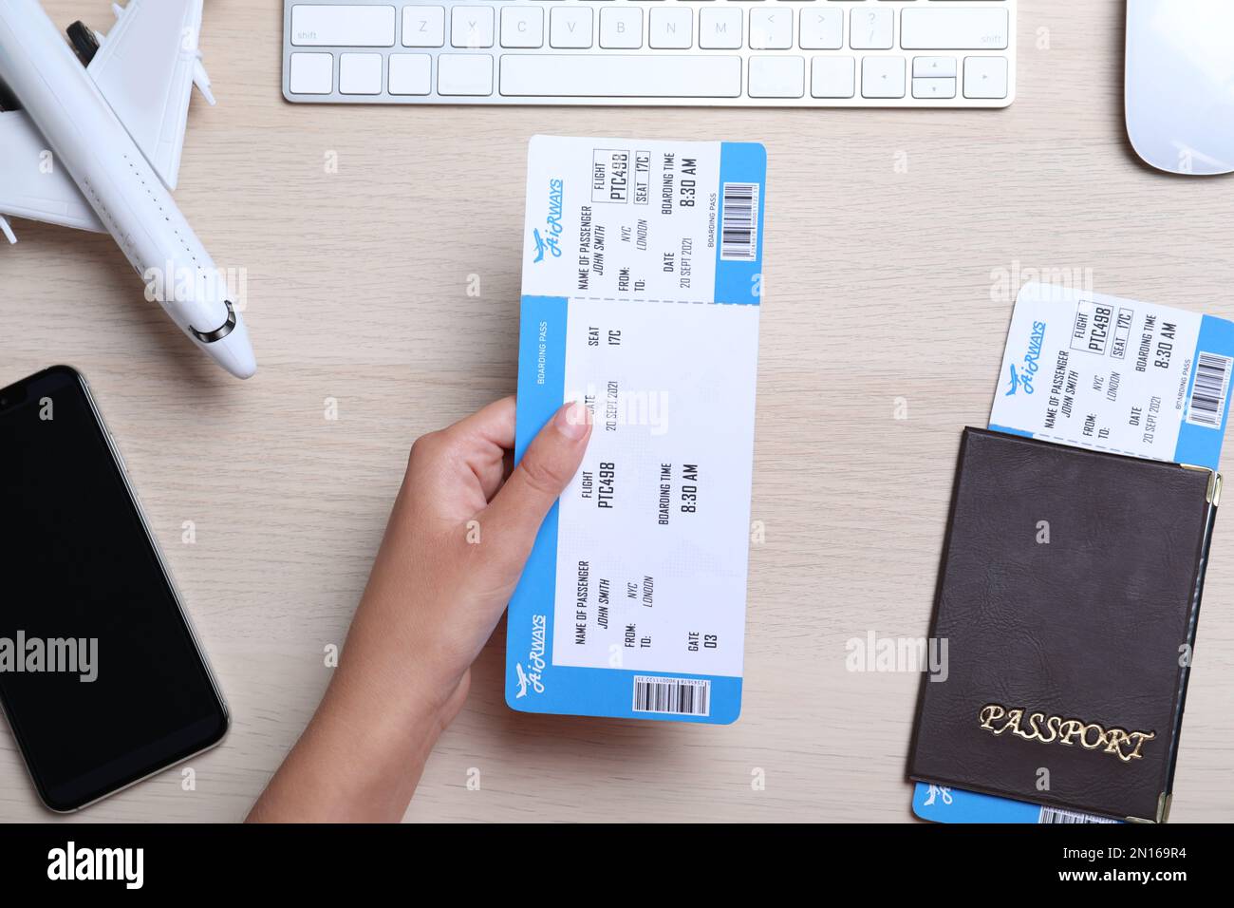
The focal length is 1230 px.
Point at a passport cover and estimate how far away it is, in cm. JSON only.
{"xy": [1064, 625], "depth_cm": 47.6}
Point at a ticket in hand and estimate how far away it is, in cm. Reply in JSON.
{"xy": [654, 427], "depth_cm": 44.3}
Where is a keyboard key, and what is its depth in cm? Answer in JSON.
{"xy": [620, 75], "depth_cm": 47.9}
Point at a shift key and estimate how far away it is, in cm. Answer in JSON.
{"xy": [954, 29], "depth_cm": 47.3}
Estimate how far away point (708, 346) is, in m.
0.442
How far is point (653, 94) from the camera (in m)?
0.480
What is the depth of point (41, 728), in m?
0.487
